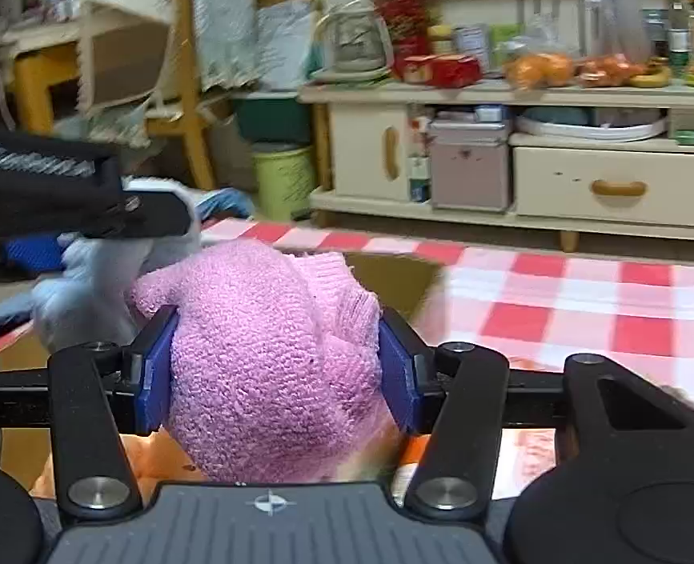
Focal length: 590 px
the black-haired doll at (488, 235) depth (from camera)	No black-haired doll in view.
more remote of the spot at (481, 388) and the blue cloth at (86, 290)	The blue cloth at (86, 290).
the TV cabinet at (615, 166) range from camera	1.22 metres.
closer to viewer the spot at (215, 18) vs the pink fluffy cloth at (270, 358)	The pink fluffy cloth at (270, 358).
